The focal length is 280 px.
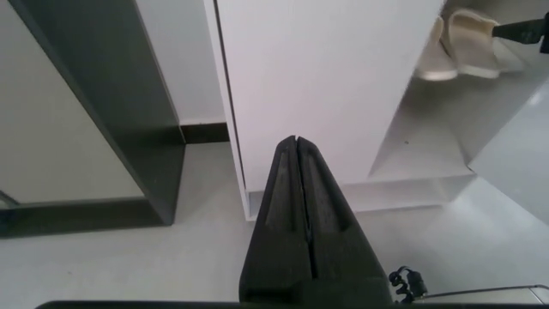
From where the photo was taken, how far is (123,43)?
0.372m

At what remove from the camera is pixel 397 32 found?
0.255m

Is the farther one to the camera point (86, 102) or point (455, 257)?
point (455, 257)

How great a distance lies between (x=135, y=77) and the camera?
40.1cm

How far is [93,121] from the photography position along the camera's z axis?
0.305 m

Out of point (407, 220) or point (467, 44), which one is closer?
point (467, 44)

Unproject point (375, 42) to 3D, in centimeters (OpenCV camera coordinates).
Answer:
(9.5, -10.8, 26.1)

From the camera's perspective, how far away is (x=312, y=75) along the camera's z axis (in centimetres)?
28.2

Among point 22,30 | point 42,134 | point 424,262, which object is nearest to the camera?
point 22,30

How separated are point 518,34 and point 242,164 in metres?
0.369

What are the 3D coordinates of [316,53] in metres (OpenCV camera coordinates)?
(0.040, -0.099, 0.264)

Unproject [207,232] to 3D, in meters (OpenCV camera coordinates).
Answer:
(-0.121, 0.133, 0.508)

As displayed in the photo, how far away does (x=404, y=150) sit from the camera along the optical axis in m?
0.476

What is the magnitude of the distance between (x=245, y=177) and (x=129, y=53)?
235 mm

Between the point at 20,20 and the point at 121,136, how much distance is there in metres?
0.154

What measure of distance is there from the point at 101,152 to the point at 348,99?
302 millimetres

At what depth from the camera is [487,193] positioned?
55.4 cm

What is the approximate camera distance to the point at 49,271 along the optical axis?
0.464m

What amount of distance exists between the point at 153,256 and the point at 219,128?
0.285m

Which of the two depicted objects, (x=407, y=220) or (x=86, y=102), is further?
(x=407, y=220)

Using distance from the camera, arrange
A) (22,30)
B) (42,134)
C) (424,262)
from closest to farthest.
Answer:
(22,30) → (42,134) → (424,262)

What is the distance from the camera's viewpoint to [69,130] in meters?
0.310

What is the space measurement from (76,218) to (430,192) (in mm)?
651
